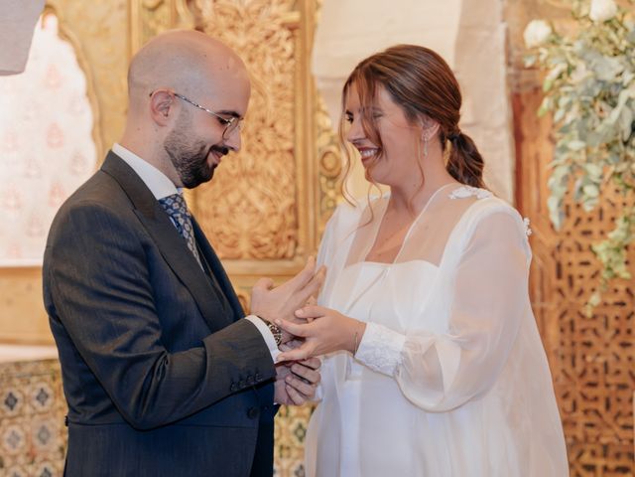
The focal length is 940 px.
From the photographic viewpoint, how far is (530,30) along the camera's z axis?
3.37m

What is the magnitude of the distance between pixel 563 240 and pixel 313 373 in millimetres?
2287

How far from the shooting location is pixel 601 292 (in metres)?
4.31

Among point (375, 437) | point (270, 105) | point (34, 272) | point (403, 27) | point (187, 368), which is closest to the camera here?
point (187, 368)

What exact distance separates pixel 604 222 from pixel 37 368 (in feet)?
9.32

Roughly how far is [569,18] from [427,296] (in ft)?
7.74

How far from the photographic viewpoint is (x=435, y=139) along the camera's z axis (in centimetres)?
274

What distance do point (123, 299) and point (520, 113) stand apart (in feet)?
9.70

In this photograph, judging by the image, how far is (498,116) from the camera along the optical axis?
4.38 metres

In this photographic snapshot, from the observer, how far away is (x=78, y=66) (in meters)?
5.77

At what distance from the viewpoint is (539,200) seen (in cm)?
446

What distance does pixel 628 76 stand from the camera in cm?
289

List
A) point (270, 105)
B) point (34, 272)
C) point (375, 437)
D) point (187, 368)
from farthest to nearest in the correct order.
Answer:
point (34, 272)
point (270, 105)
point (375, 437)
point (187, 368)

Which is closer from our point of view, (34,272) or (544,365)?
(544,365)

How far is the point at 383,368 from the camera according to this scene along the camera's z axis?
2.48 metres

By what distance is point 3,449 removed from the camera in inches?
178

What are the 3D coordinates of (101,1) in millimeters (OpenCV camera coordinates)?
(-1293, -1417, 5633)

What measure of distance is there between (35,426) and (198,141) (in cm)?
285

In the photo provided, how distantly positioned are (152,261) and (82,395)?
1.13ft

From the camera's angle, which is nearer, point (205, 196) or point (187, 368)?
point (187, 368)

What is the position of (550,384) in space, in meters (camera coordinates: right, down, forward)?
(0.65, 0.41, 2.62)

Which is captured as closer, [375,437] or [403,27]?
[375,437]

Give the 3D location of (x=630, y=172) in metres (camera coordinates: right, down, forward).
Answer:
(1.01, -0.21, 3.04)
